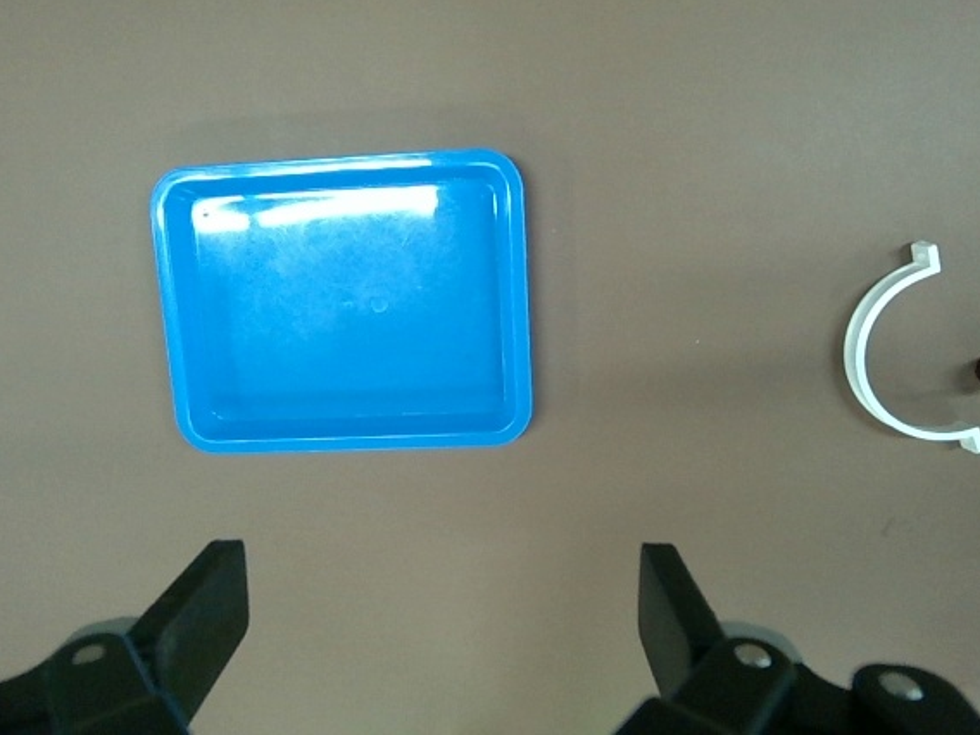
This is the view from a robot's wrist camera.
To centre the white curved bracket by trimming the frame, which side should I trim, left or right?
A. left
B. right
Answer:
A
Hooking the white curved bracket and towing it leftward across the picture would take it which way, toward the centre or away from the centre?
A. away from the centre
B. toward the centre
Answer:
B
